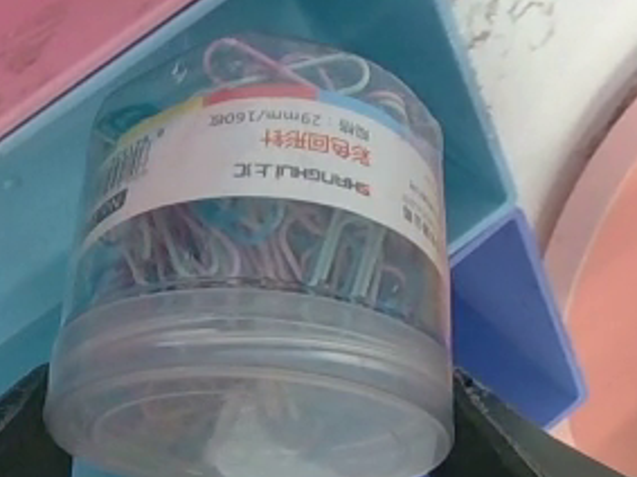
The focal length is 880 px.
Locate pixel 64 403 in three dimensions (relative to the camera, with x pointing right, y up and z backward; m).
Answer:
(-0.034, -0.022, -0.114)

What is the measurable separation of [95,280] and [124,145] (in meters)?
0.02

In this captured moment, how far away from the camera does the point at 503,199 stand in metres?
0.18

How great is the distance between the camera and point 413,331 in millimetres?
117

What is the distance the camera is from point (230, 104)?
0.409 ft

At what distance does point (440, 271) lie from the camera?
13.0 centimetres

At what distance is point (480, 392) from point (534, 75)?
167 millimetres

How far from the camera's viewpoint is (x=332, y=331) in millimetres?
109

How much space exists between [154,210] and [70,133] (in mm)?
94

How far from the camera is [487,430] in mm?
108

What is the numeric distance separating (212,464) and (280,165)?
4.5 cm

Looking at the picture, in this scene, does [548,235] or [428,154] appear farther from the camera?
[548,235]

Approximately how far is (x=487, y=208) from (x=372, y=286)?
71 millimetres

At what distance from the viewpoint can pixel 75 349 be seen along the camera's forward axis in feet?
0.37

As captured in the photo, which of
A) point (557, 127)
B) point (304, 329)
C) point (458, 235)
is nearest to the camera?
point (304, 329)

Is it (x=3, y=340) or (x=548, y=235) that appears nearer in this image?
(x=3, y=340)

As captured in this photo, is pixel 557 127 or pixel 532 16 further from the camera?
pixel 557 127

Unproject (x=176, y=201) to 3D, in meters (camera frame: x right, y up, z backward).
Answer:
(-0.019, 0.005, -0.117)

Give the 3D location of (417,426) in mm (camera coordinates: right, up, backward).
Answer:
(13, -25, -118)

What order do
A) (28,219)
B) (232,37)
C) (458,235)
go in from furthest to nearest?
1. (28,219)
2. (458,235)
3. (232,37)

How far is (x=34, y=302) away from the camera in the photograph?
21.6cm

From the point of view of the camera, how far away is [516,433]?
108 mm

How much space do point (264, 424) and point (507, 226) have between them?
0.09 meters
